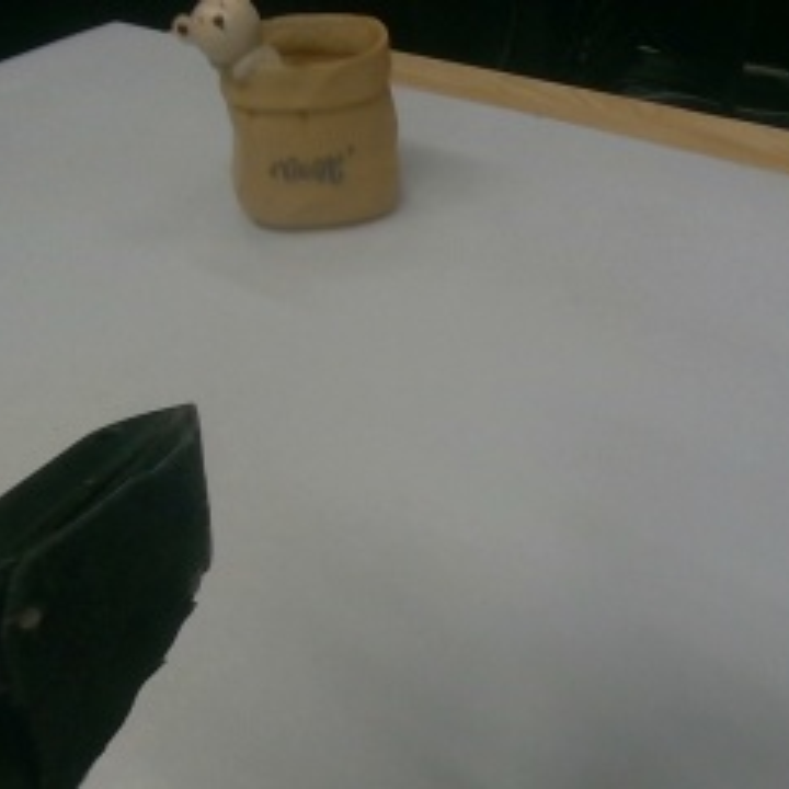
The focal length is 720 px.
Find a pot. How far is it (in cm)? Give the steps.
Position in the image: (317, 139)
Endpoints: (235, 128), (392, 113)
Size in the image = √((392 - 235)² + (128 - 113)²) = 158 px
Physical size ≈ 6.9 cm
Depth = focal length × physical size / size in the image = 720 × 6.9 / 158 = 31.4 cm
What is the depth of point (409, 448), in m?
0.243
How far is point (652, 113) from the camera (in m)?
0.475
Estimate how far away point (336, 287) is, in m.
0.311
